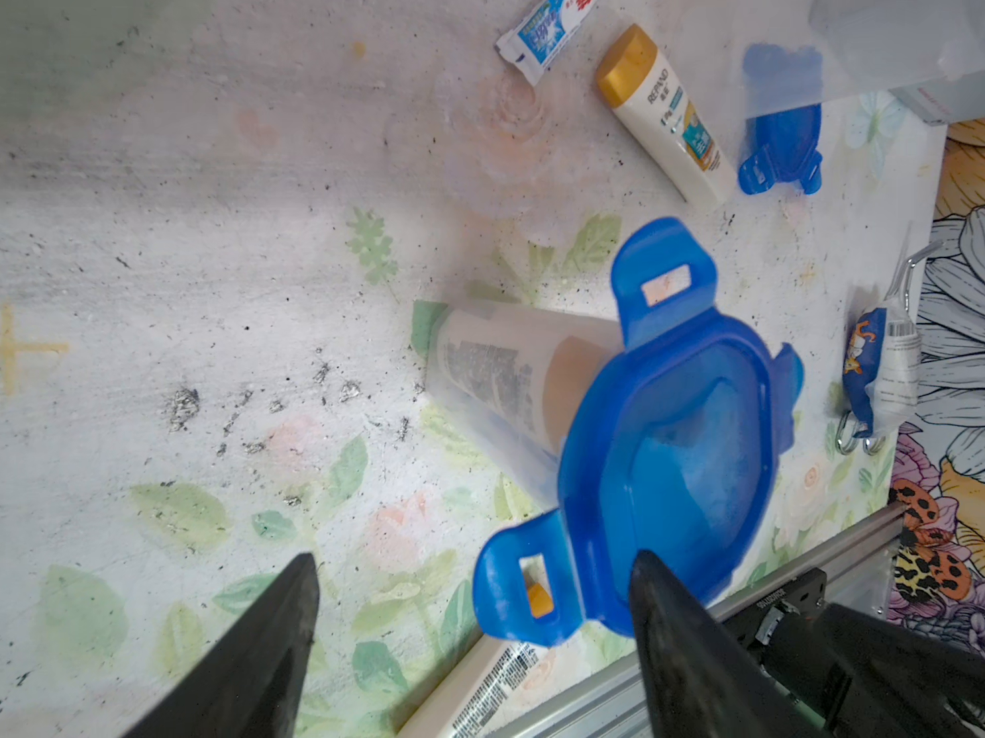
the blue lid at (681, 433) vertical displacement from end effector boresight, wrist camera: up by 0.3 inches
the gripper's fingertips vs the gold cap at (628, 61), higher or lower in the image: lower
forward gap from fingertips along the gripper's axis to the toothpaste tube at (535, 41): 8.4 inches
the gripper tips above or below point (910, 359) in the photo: below
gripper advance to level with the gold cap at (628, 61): 8.9 inches
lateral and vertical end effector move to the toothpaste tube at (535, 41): right by 1.2 inches, up by 4.3 inches
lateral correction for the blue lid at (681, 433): right
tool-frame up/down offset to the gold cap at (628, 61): up by 4.0 inches
